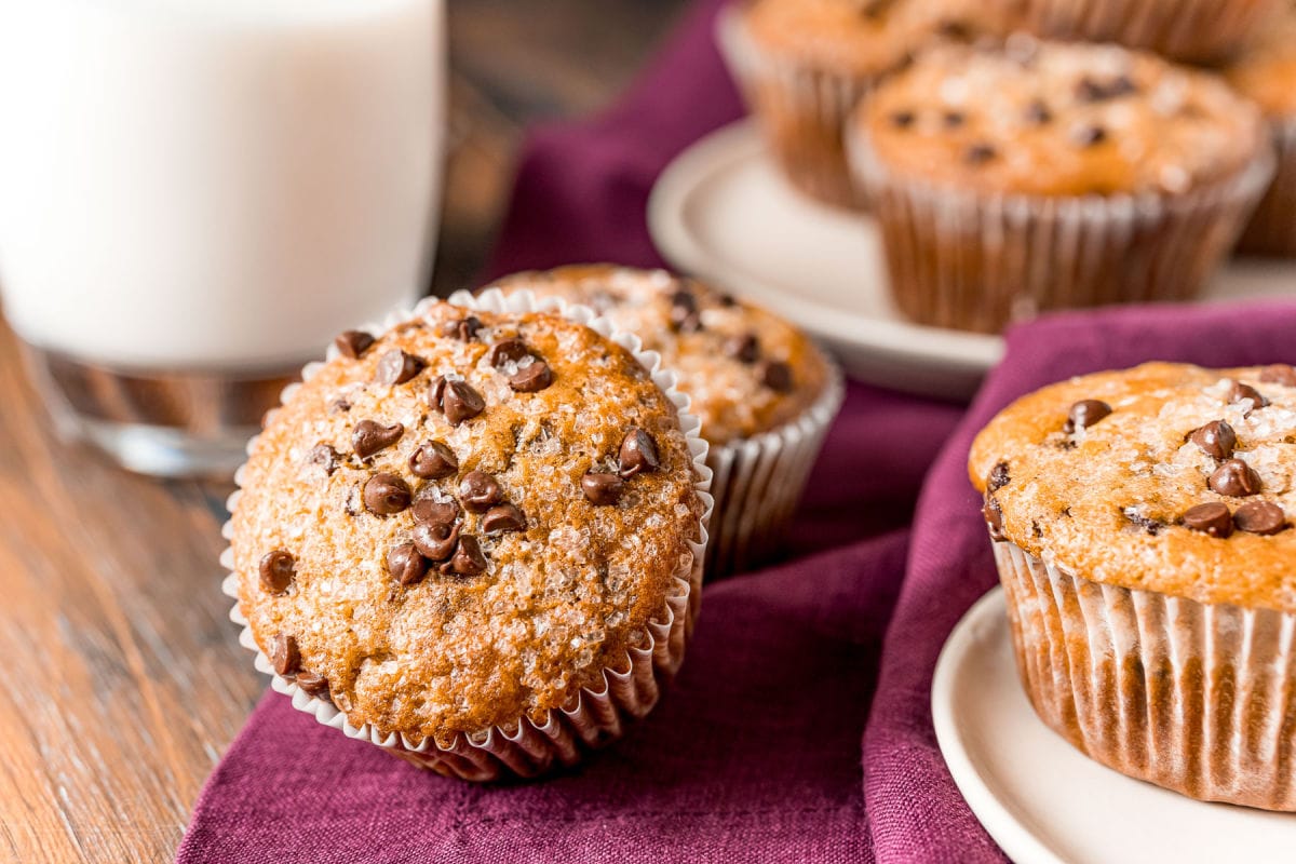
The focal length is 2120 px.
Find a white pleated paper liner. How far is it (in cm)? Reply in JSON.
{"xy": [590, 702], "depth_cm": 29.8}
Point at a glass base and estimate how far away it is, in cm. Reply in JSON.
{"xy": [156, 414], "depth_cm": 41.4}
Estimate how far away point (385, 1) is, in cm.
39.3
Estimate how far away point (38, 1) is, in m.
0.36
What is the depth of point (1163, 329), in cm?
37.3
